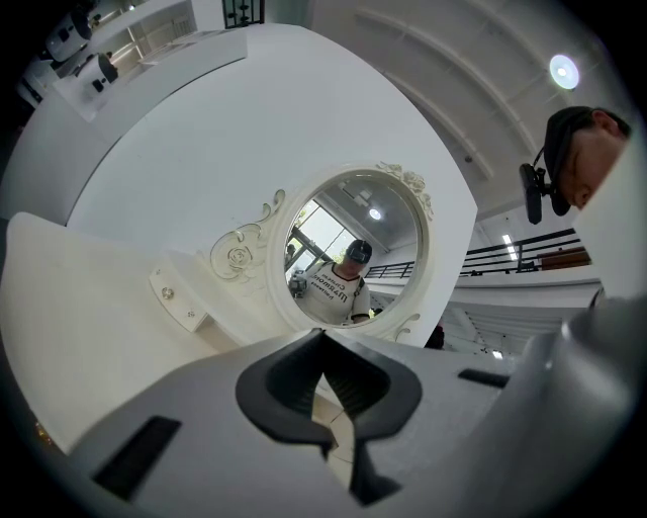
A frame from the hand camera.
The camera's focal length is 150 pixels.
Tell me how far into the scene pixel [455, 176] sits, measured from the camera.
65.8 cm.
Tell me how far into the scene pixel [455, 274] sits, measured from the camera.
56.4 cm.
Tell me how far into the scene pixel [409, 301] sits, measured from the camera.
45.1 cm.
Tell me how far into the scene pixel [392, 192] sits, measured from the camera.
55.0 cm.
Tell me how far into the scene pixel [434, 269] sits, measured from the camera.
49.7 cm.
